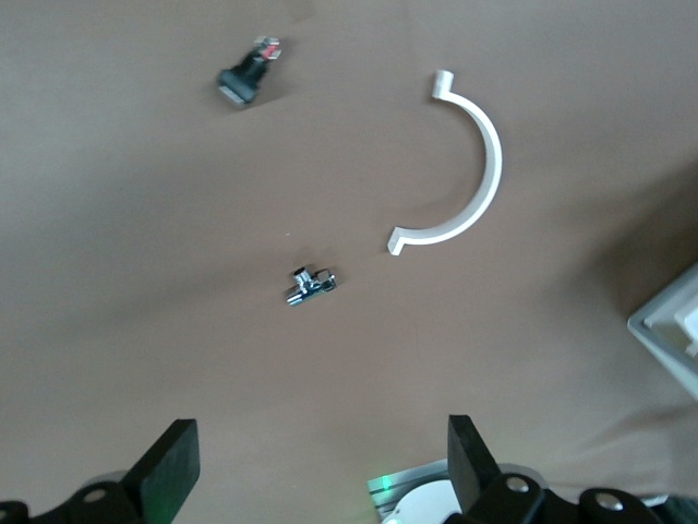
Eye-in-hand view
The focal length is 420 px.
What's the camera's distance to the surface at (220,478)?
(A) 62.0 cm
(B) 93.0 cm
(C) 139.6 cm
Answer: (A) 62.0 cm
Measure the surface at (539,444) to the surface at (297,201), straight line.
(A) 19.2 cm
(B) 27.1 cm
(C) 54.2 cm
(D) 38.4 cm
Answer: (C) 54.2 cm
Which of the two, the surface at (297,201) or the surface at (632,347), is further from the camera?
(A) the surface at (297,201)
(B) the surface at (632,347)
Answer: (B) the surface at (632,347)
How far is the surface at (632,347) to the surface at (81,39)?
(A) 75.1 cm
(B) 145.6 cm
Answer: (A) 75.1 cm
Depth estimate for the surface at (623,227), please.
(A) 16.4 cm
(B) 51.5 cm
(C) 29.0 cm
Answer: (B) 51.5 cm
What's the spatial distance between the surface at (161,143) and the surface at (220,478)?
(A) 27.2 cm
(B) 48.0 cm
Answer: (B) 48.0 cm
